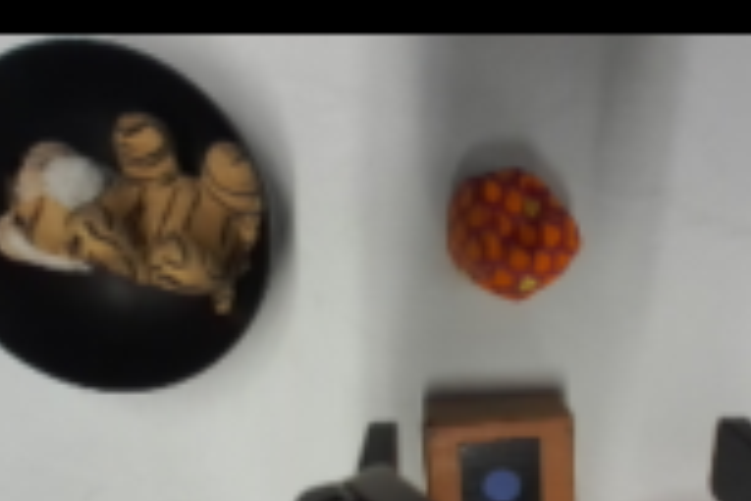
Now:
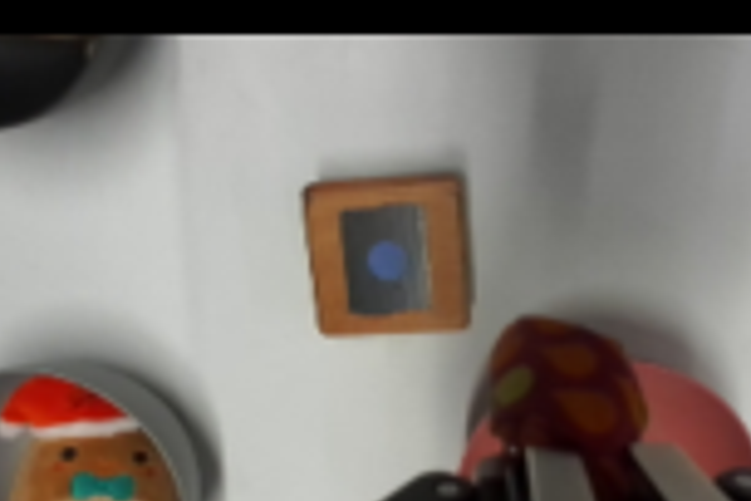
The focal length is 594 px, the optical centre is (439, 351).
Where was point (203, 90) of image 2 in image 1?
[319, 322]
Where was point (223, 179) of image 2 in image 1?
[333, 397]
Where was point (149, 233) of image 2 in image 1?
[257, 445]
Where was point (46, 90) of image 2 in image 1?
[171, 329]
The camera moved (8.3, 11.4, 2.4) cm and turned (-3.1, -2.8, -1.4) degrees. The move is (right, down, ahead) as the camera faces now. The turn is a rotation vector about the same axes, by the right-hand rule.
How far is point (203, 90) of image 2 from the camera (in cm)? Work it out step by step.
Same point in image 1: (319, 322)
Lens distortion: small
Without the rotation = (319, 322) rotated by (3.1, 2.8, 1.4) degrees = (350, 287)
Parallax in y = 287 - 90 = 197 px
Pixels from centre = 287 - 351 = -64 px
Depth = (focal length · move down - pixels from centre · move ahead) / parallax = (594 · 11.4 - (-64) · 2.4) / 197 = (6771.6 - (-153.6)) / 197 = 6925.2 / 197 = 35.2 cm
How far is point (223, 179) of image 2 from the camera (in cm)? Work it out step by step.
Same point in image 1: (333, 397)
Lens distortion: small
Without the rotation = (333, 397) rotated by (3.1, 2.8, 1.4) degrees = (362, 362)
Parallax in y = 362 - 179 = 183 px
Pixels from centre = 362 - 351 = 11 px
Depth = (focal length · move down - pixels from centre · move ahead) / parallax = (594 · 11.4 - 11 · 2.4) / 183 = (6771.6 - 26.4) / 183 = 6745.2 / 183 = 36.9 cm
